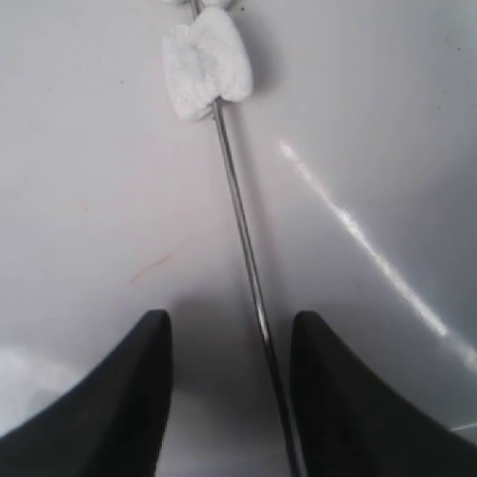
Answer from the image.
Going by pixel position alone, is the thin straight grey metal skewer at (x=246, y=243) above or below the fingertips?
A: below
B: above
B: above
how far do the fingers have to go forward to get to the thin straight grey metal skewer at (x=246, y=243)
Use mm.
19 mm
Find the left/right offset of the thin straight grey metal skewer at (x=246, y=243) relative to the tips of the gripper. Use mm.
3 mm to the right
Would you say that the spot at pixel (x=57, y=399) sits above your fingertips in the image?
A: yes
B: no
B: no
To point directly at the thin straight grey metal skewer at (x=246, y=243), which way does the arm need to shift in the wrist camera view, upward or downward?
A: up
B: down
A: up
